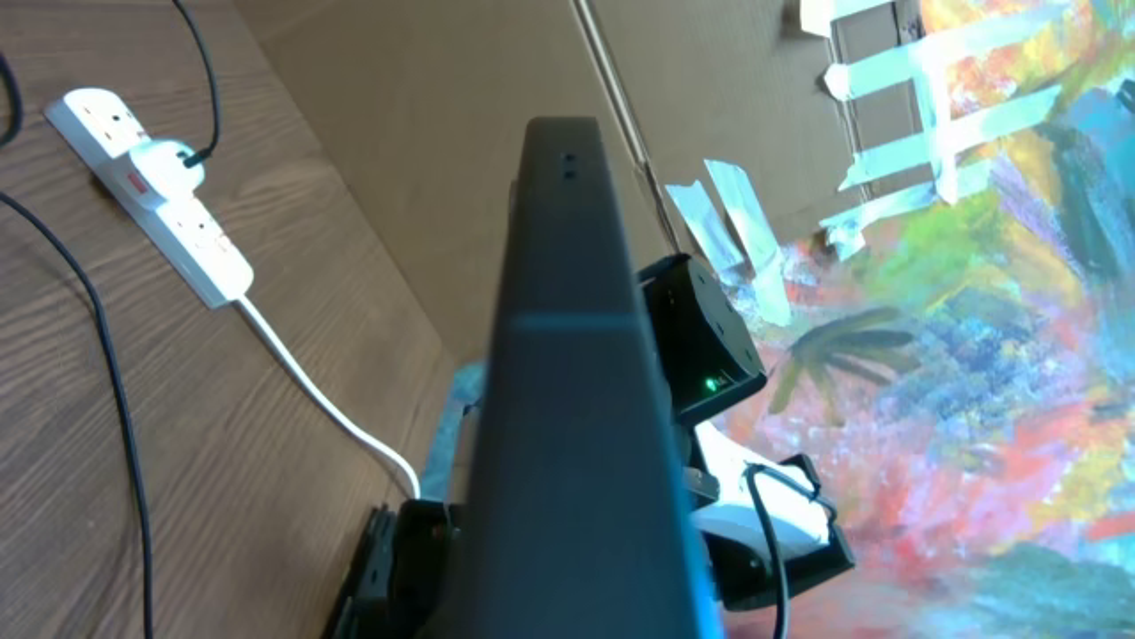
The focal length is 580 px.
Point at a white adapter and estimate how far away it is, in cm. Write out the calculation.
Pixel: (135, 162)
Edge pixels: (131, 213), (185, 167)
Size in the image = sqrt((185 - 131)**2 + (213 - 167)**2) = 71 px
True size ~ 6.2 cm
Depth = focal length * true size / size in the image = 580 * 6.2 / 71 = 50.6 cm
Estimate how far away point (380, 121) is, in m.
0.863
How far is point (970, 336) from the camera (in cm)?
104.5
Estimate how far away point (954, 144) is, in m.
0.874
